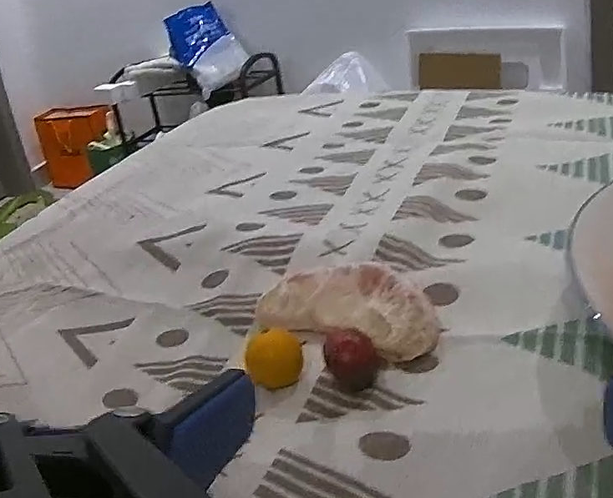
The range from the camera to the spot at 99,66 is 93.9 inches.
The range from the camera to the spot at 498,40 is 63.4 inches.
The range from the camera to the spot at 370,41 is 71.6 inches.
The range from the camera to the spot at 523,467 is 7.6 inches.
